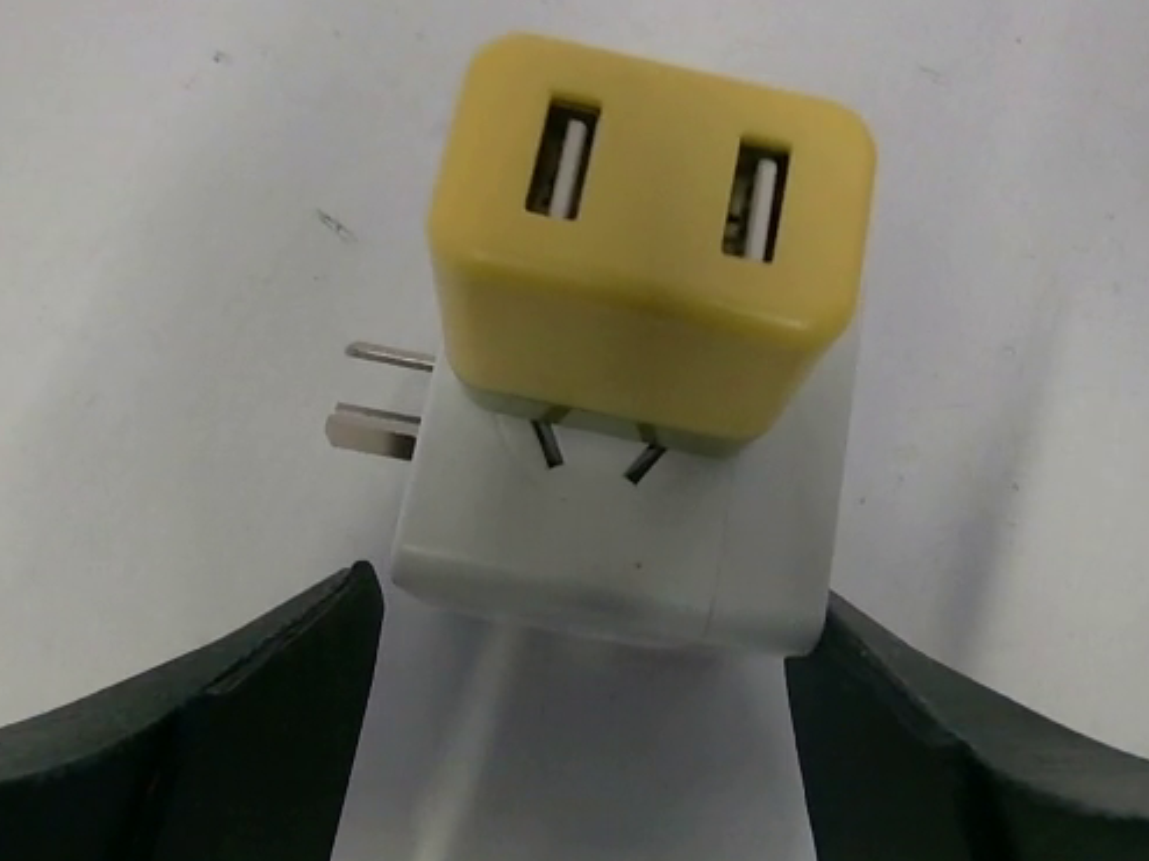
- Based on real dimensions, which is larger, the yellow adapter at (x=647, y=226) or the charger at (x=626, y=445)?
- the charger
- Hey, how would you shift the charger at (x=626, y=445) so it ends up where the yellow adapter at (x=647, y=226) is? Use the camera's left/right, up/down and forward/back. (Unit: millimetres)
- 1 millimetre right, 17 millimetres up, 41 millimetres back
